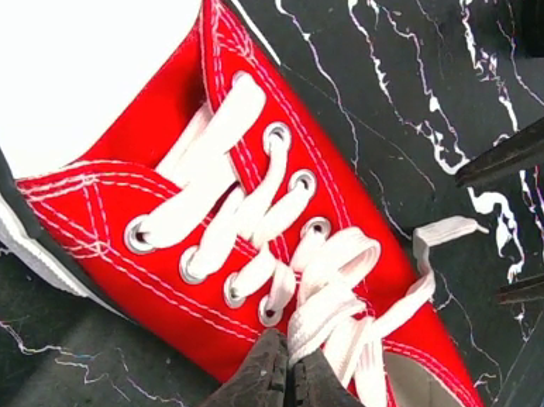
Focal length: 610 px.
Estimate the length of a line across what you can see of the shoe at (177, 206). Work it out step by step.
Actual size ≈ 7.8 cm
Opposite edges: (90, 296), (291, 89)
Apparent size = √((291 - 90)² + (296 - 89)²) = 289 px
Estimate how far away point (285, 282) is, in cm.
17.6
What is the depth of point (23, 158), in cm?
12.5
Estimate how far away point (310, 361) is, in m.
0.120
